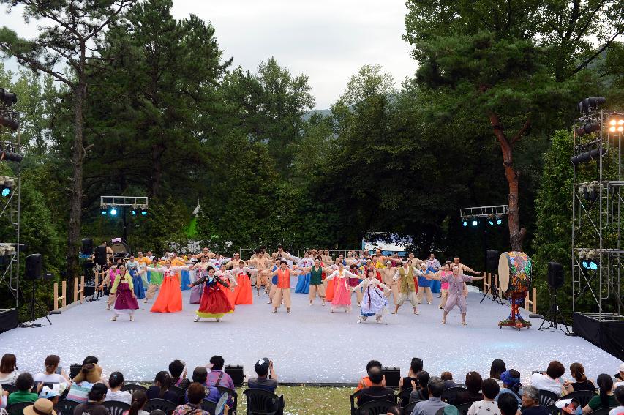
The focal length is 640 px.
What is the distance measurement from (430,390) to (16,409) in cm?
393

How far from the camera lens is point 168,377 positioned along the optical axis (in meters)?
6.97

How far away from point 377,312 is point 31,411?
36.9ft

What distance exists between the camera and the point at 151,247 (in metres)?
31.3

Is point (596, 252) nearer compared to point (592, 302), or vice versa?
point (596, 252)

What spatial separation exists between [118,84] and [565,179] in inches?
875

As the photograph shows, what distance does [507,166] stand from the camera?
26469 mm

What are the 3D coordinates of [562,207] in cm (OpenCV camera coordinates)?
(749, 0, 1914)

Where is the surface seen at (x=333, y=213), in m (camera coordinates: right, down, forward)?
(1.07, 0.30, 32.38)

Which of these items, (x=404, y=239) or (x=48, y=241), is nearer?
(x=48, y=241)

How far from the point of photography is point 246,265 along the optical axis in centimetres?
2238

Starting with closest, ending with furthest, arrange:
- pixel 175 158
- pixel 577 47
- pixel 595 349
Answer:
1. pixel 595 349
2. pixel 577 47
3. pixel 175 158

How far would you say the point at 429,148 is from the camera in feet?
98.6

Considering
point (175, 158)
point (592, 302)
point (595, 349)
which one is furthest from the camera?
point (175, 158)

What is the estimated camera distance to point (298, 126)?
180 feet

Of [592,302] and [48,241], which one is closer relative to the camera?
[592,302]

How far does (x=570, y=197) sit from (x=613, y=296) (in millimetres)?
3110

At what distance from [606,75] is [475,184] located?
7.38 meters

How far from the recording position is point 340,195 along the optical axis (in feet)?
105

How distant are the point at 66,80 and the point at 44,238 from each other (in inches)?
236

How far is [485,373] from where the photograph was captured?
10.8 m

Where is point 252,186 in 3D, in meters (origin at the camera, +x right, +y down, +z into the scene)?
(-3.09, -1.11, 33.41)

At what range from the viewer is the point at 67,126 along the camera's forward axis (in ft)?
110
